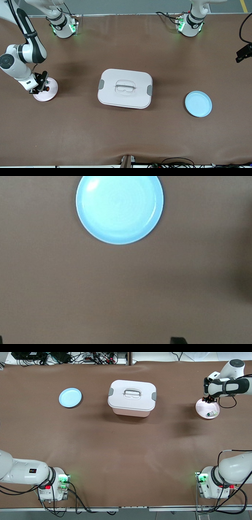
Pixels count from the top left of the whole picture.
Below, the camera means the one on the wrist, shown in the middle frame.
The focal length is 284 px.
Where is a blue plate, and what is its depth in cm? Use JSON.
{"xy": [120, 199], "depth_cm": 61.2}
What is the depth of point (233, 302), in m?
0.642
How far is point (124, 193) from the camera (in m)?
0.609
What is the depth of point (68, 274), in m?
0.649
